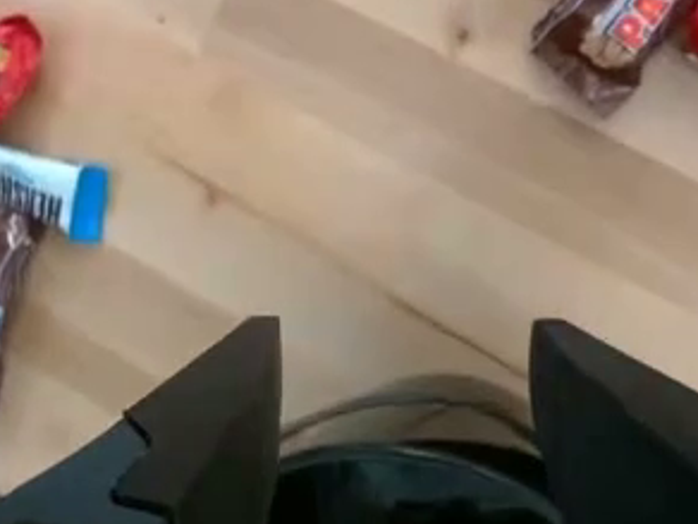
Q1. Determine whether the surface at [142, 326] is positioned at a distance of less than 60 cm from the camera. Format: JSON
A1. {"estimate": true}

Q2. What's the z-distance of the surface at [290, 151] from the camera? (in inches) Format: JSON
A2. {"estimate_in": 12.4}

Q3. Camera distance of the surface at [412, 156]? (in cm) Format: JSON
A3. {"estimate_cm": 30.3}

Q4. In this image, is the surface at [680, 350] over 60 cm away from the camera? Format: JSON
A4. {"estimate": false}

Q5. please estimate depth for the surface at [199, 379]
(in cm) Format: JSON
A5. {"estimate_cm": 8.7}

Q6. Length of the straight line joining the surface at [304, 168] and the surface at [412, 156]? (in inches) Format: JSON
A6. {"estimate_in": 1.7}

